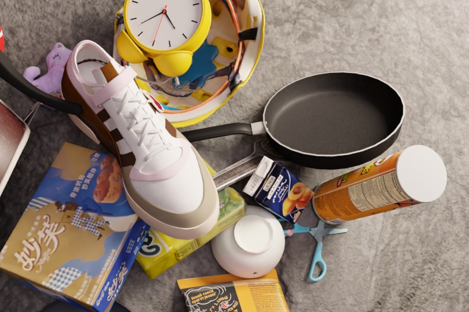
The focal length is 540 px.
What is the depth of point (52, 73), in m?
0.791
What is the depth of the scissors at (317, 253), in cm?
86.9
